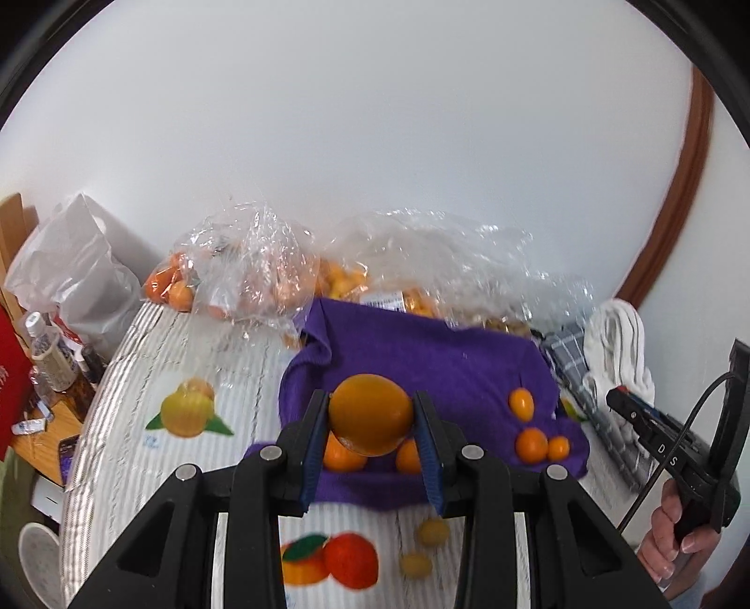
the round orange fruit at column 371, row 413 physical width (metres): 0.033
distance between the round orange fruit at column 371, row 413 and the purple towel at column 469, row 371 (metres): 0.281
sensor-to-purple towel at column 469, row 371 distance (metres): 0.352
